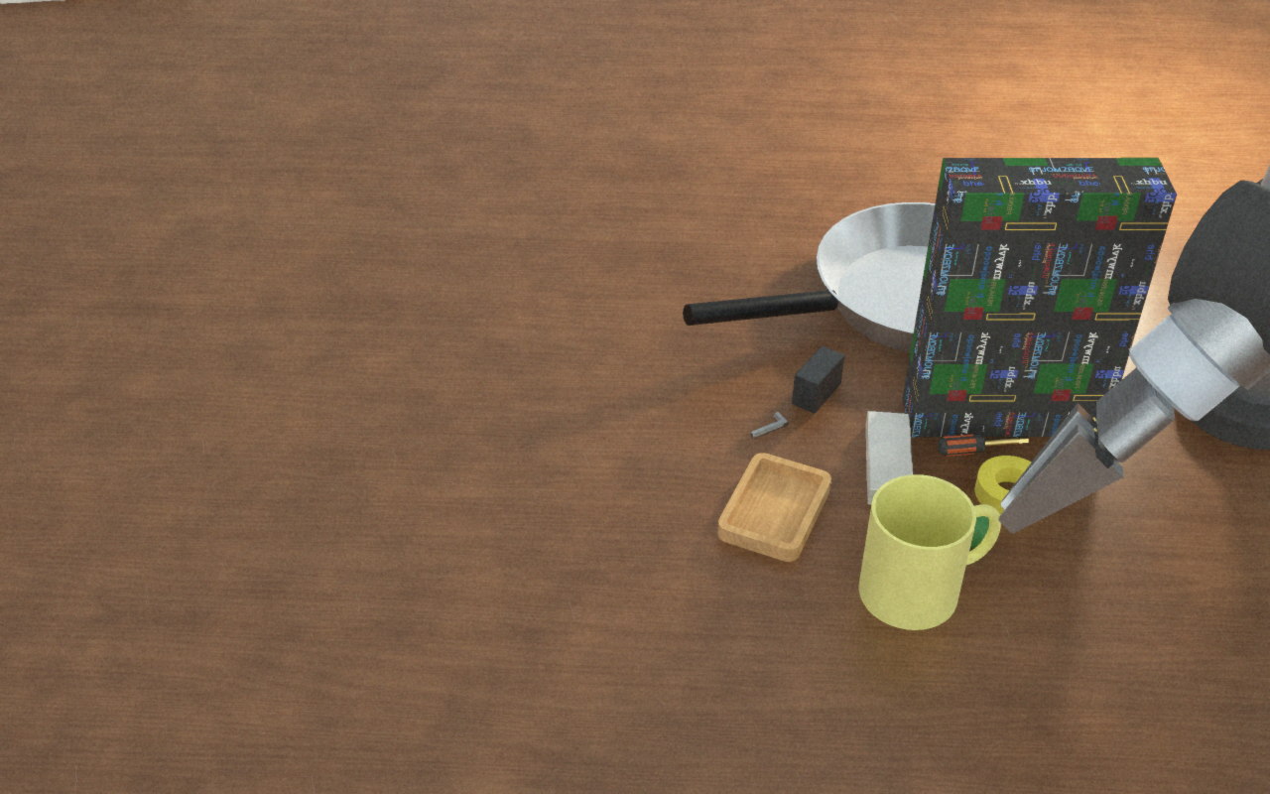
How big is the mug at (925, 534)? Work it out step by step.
Physical span ≈ 13.0 cm
Edges: (878, 617), (953, 485)
Span in the image = √((953 − 878)² + (617 − 485)²) = 152 px
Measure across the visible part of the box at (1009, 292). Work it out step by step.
Physical span ≈ 20.0 cm
Edges: (923, 278), (1140, 314)
Span in the image = √((1140 − 923)² + (314 − 278)²) = 220 px
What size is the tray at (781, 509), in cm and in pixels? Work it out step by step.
Physical span ≈ 8.1 cm
Edges: (737, 488), (813, 525)
Span in the image = √((813 − 737)² + (525 − 488)²) = 85 px
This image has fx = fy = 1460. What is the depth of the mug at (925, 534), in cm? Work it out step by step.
Distance = focal length × physical span ÷ span in the image = 1460 × 13.0 ÷ 152 = 124.9 cm
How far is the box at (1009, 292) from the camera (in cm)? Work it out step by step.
Distance = focal length × physical span ÷ span in the image = 1460 × 20.0 ÷ 220 = 132.7 cm
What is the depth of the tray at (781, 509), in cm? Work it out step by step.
Distance = focal length × physical span ÷ span in the image = 1460 × 8.1 ÷ 85 = 139.1 cm
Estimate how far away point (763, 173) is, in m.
1.783
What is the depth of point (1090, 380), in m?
1.384
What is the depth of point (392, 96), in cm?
191.6
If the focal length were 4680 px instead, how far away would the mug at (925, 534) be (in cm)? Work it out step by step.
Distance = focal length × physical span ÷ span in the image = 4680 × 13.0 ÷ 152 = 400.3 cm
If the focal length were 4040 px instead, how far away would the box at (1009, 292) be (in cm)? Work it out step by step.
Distance = focal length × physical span ÷ span in the image = 4040 × 20.0 ÷ 220 = 367.3 cm
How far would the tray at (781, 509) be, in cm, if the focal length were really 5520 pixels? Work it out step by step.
Distance = focal length × physical span ÷ span in the image = 5520 × 8.1 ÷ 85 = 526.0 cm
